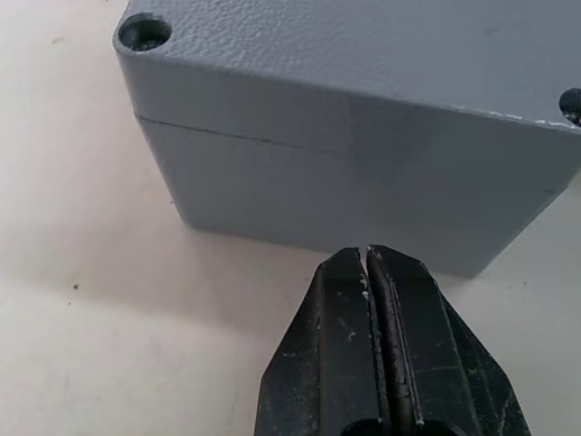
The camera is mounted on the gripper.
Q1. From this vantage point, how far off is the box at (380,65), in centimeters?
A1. about 7.6 cm

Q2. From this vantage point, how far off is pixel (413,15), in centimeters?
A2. about 8.2 cm

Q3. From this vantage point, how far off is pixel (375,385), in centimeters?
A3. about 6.1 cm

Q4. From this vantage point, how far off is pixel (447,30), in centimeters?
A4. about 8.0 cm

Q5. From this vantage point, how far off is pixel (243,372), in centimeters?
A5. about 10.8 cm

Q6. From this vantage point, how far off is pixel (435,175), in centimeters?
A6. about 8.6 cm

